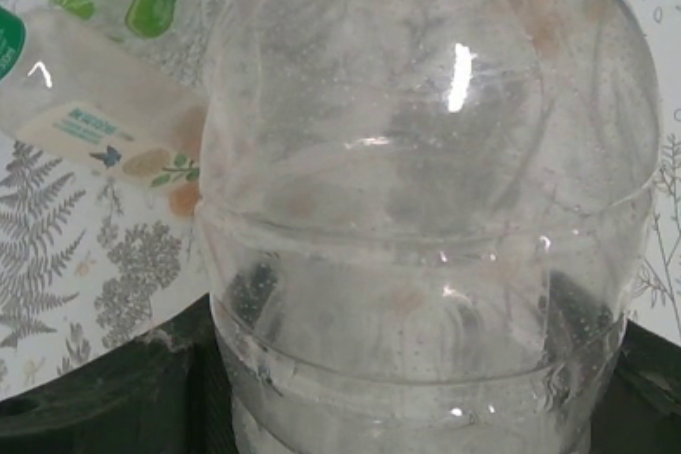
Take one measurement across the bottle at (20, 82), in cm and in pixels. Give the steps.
True size: about 6.4 cm
Opposite edges: (2, 129), (50, 9)
Size in the image = sqrt((50 - 2)^2 + (129 - 9)^2) = 129 px
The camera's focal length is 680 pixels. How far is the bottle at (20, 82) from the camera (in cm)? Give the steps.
Depth = focal length * true size / size in the image = 680 * 6.4 / 129 = 33.7 cm
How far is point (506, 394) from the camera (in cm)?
8.5
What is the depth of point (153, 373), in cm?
8.3
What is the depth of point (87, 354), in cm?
43.6
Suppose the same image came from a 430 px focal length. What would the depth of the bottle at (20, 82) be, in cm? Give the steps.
Depth = focal length * true size / size in the image = 430 * 6.4 / 129 = 21.3 cm
